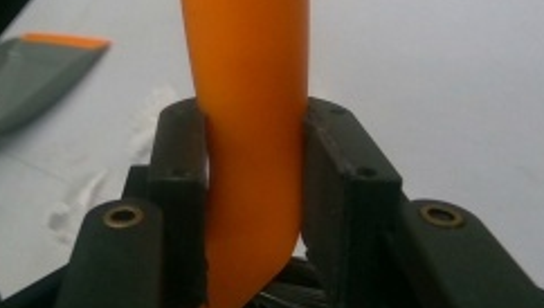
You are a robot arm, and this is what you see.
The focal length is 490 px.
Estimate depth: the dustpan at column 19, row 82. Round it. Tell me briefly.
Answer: In camera coordinates, the dustpan at column 19, row 82 has a depth of 19 inches.
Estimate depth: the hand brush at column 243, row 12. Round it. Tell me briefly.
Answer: In camera coordinates, the hand brush at column 243, row 12 has a depth of 3 inches.
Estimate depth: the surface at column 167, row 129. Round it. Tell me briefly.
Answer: In camera coordinates, the surface at column 167, row 129 has a depth of 4 inches.
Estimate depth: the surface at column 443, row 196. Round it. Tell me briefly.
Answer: In camera coordinates, the surface at column 443, row 196 has a depth of 9 inches.
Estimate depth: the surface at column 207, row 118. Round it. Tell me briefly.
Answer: In camera coordinates, the surface at column 207, row 118 has a depth of 4 inches.
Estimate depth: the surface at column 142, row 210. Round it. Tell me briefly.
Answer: In camera coordinates, the surface at column 142, row 210 has a depth of 3 inches.
